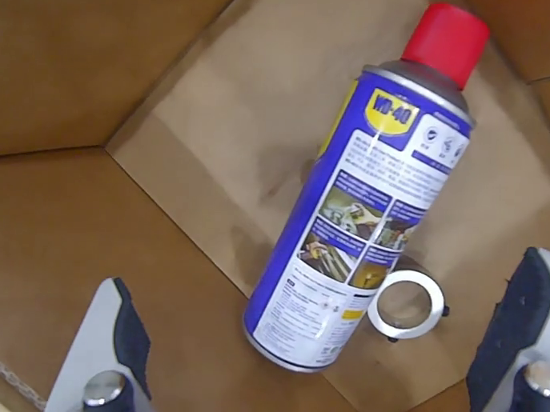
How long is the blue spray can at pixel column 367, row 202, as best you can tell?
20 cm
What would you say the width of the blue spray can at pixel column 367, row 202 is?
6 cm
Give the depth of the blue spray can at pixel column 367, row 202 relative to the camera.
18 cm
